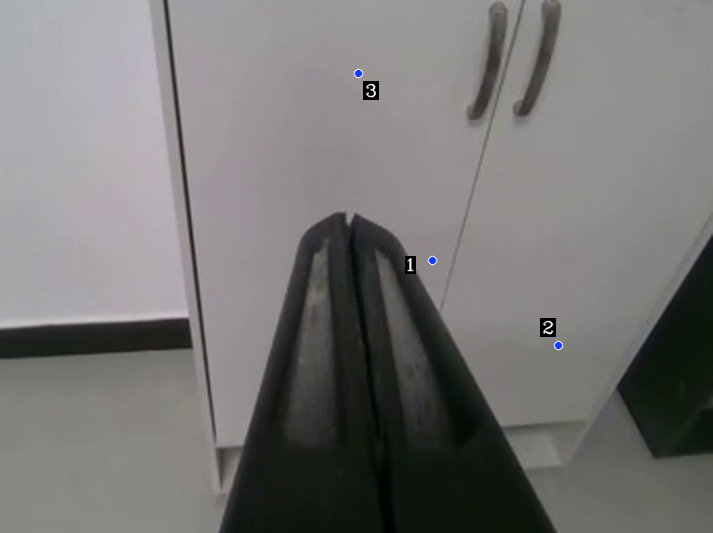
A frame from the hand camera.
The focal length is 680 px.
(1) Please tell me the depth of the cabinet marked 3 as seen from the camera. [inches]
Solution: Roughly 21.7in from the viewpoint.
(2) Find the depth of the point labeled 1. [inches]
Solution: Close to 29.0in.
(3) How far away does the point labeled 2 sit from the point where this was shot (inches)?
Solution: It's about 35.7in away.
